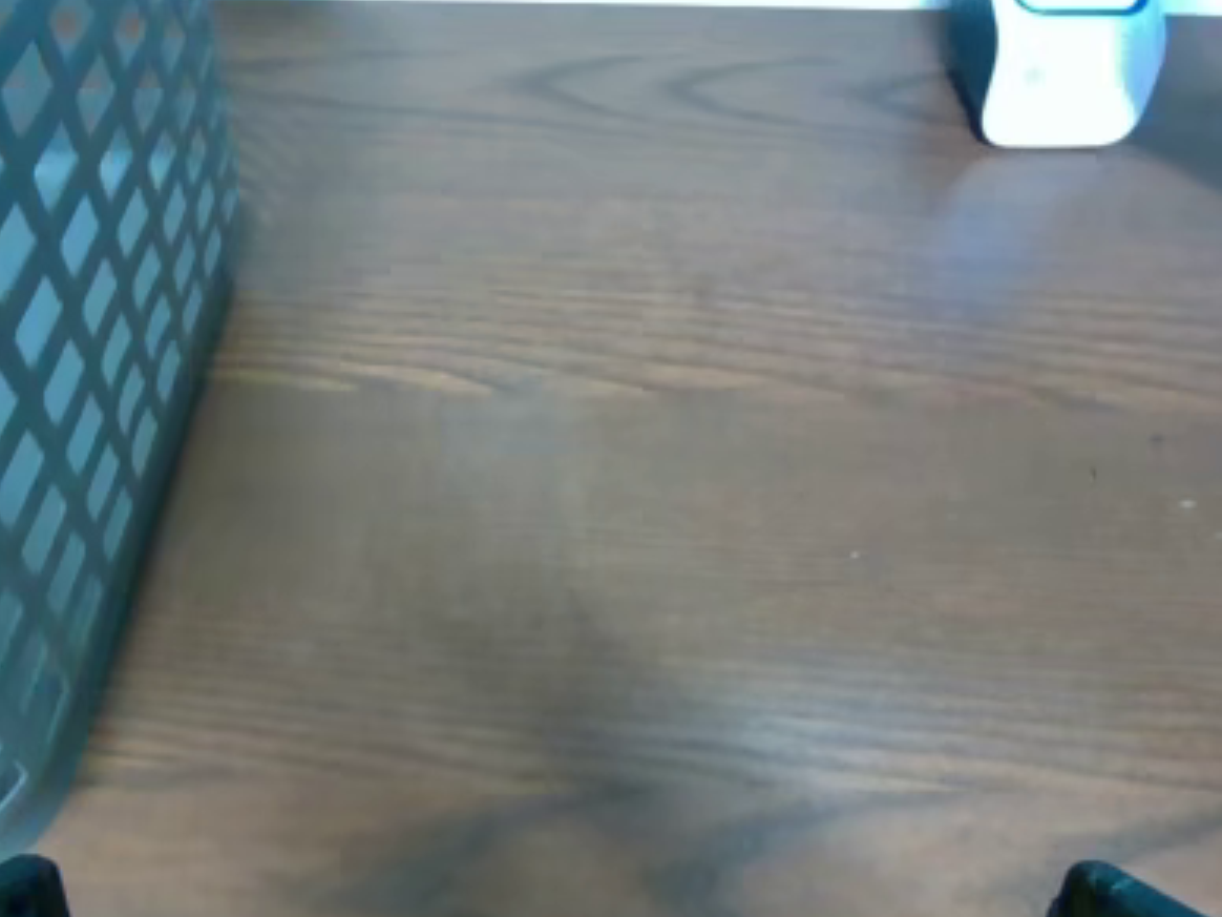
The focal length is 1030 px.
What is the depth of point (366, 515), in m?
0.412
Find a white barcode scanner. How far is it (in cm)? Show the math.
Location: (1056, 45)
Edges: (955, 67), (1160, 67)
Size in pixels = 1160 - 955 = 205 px
True size ≈ 10.3 cm
Depth = focal length * true size / size in pixels = 1030 * 10.3 / 205 = 51.8 cm
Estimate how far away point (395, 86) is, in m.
0.592
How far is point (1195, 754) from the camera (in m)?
0.356
